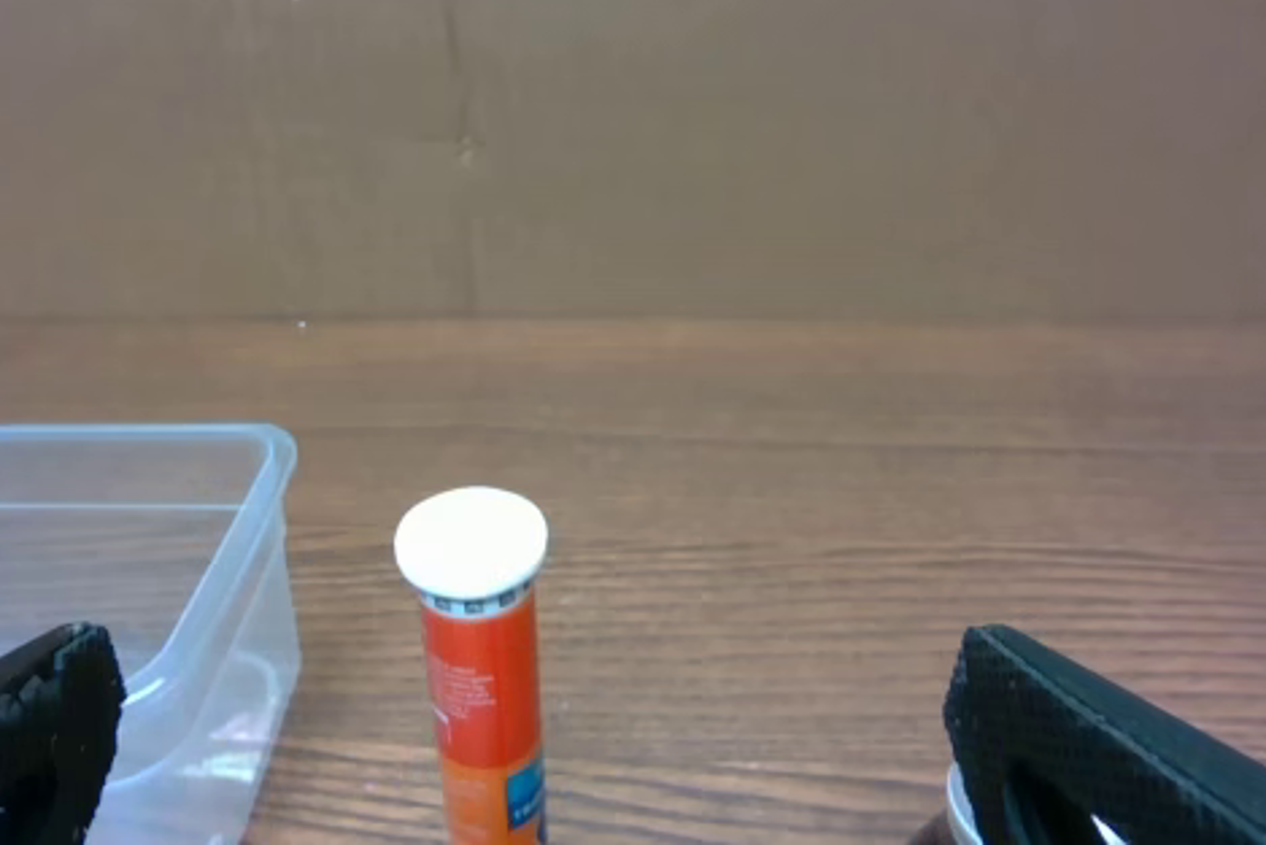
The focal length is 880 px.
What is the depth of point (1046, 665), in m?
0.08
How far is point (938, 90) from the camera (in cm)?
54.1
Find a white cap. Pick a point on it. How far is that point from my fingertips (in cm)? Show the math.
Where the fingertips would meet: at (519, 677), depth ≈ 9.5 cm
White cap: at (471, 535), depth ≈ 19.8 cm
Forward = object depth - fingertip depth = 19.8 - 9.5 = 10.3 cm
Right of the fingertips ≈ -1.1 cm
Down from the fingertips ≈ 0.6 cm
Total distance = sqrt(forward^2 + right^2 + down^2) = sqrt(10.3^2 + (-1.1)^2 + 0.6^2) = 10.4 cm
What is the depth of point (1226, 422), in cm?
47.1
